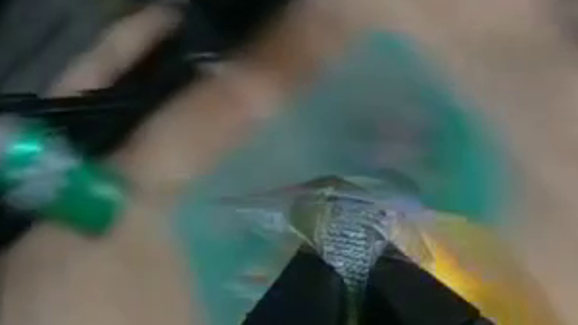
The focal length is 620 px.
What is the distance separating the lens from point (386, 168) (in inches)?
15.73

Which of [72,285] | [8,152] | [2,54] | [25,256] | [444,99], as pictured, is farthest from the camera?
[2,54]

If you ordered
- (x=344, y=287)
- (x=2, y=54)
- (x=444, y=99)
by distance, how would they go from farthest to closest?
(x=2, y=54), (x=444, y=99), (x=344, y=287)

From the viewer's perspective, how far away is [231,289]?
0.395 metres

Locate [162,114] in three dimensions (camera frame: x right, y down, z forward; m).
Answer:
(-0.119, -0.045, 0.586)

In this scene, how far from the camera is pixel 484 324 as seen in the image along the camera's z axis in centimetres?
7.3

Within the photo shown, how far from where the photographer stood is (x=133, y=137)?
0.596 metres

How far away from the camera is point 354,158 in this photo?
41.5cm

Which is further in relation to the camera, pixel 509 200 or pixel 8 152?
pixel 8 152

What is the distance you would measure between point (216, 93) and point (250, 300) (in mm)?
222

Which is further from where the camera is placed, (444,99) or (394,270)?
(444,99)

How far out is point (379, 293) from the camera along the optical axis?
3.25 inches

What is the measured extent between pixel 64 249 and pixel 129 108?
5.62 inches

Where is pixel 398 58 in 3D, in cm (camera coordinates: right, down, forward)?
(6.6, -6.2, 37.0)

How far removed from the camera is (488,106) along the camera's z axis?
1.277 feet

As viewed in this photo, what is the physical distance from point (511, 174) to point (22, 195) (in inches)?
13.99

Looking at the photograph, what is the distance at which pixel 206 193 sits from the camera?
41.6 centimetres

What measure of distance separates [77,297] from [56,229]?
0.092 meters

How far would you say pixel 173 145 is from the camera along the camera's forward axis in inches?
21.82

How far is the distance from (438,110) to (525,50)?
81 mm

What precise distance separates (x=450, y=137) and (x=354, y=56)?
78 millimetres

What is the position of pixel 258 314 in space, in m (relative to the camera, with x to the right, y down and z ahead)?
(-0.004, 0.018, 0.076)
